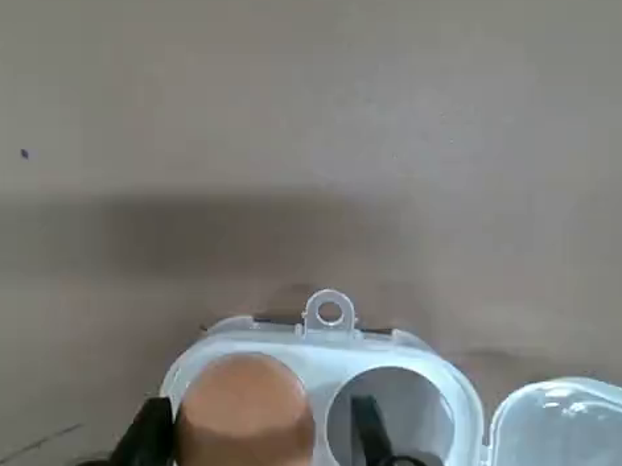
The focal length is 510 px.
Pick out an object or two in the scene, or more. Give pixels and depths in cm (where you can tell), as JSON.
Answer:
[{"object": "clear plastic egg carton", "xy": [314, 367]}, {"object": "tan-orange egg", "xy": [246, 437], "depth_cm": 13.5}]

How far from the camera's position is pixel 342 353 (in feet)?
0.523

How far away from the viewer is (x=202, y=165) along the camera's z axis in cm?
18.8

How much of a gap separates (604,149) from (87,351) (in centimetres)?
20.7

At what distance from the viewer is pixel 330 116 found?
18.8 centimetres

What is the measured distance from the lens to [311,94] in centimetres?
18.7

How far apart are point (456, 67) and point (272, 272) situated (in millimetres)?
100

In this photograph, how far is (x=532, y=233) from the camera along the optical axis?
0.627 ft

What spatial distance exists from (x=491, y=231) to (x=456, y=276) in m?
0.021

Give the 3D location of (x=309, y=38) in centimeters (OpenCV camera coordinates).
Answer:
(-0.1, -7.1, 18.6)

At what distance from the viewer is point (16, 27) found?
184 millimetres

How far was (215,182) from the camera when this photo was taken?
0.618 ft

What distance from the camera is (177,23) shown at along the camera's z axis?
18.5 cm

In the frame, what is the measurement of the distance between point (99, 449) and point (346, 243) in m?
0.124

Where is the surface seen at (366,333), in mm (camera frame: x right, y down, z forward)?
(20, 36, 185)
